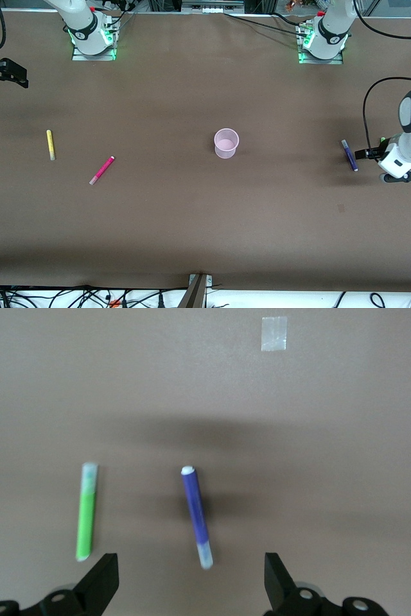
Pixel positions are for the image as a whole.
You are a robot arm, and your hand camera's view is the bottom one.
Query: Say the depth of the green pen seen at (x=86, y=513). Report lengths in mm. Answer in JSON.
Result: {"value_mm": 306}
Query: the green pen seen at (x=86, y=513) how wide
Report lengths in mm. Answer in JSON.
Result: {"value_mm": 19}
